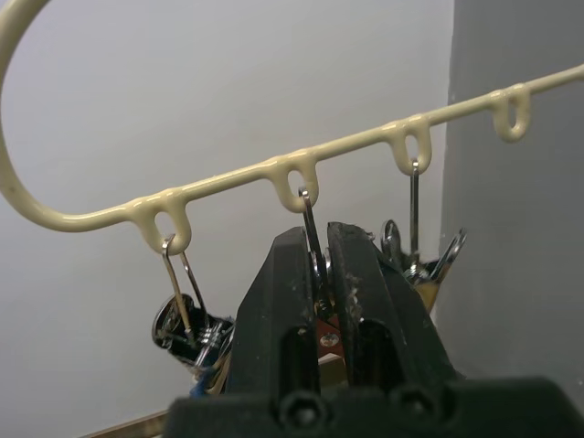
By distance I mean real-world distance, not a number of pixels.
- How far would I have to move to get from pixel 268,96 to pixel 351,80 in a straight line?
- roughly 0.160 m
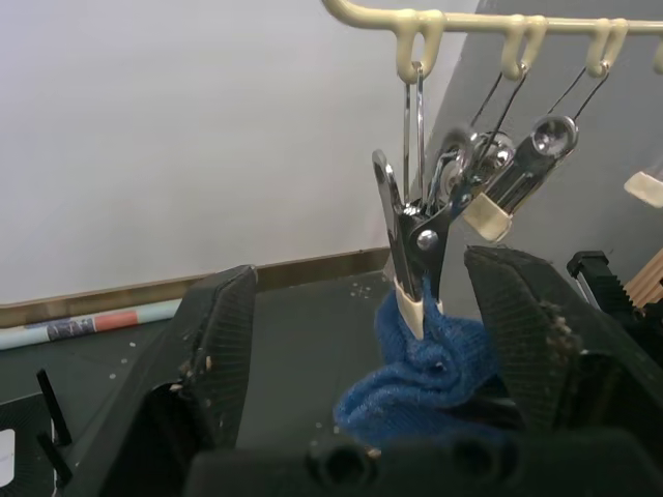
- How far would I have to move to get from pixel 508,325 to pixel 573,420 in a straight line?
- roughly 0.020 m
